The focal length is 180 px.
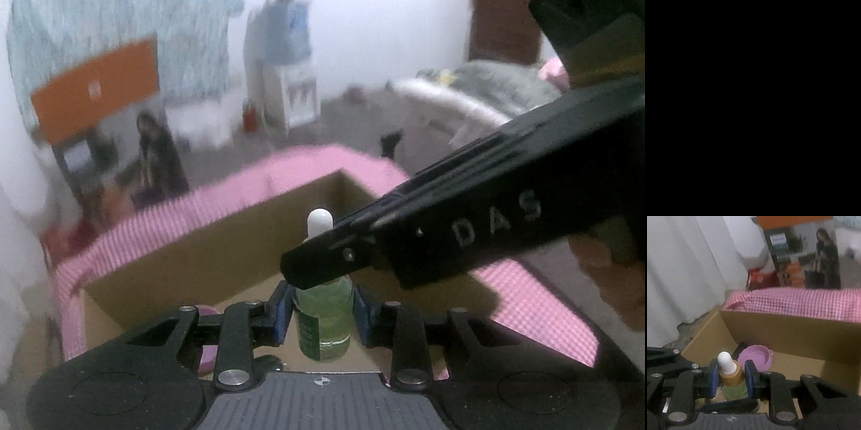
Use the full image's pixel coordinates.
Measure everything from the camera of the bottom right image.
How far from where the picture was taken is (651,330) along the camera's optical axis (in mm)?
1172

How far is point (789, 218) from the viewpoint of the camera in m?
0.898

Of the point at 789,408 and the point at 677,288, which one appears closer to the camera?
the point at 789,408

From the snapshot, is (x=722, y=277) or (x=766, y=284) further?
(x=722, y=277)

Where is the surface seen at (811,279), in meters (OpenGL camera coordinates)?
(0.379, 0.283, -1.147)

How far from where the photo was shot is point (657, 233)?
3.348 feet

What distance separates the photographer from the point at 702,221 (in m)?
1.253

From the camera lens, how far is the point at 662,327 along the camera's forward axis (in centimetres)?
125.1

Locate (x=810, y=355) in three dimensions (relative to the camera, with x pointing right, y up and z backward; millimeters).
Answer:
(114, -65, -352)

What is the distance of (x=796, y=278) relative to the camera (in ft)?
3.903

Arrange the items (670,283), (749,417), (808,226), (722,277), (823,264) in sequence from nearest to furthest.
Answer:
(749,417), (808,226), (823,264), (670,283), (722,277)

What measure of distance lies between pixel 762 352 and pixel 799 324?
11.8cm

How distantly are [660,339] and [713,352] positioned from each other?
3.472ft

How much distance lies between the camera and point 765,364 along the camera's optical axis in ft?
1.211

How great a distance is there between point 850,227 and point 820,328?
150.0 centimetres

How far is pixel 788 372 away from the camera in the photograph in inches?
13.92

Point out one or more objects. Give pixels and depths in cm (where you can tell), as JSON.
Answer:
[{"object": "purple lid", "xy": [756, 357]}, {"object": "tan collar", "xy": [731, 373], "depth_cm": 12.6}, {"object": "pink checked cloth", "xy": [820, 304], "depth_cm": 44.1}, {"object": "cardboard box", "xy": [795, 333], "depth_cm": 32.7}]

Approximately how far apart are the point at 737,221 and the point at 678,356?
1.427 metres
